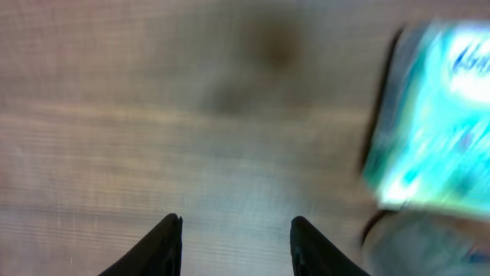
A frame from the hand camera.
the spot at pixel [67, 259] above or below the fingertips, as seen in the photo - below
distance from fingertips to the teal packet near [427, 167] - 3.4 inches
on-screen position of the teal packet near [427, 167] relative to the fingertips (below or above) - above
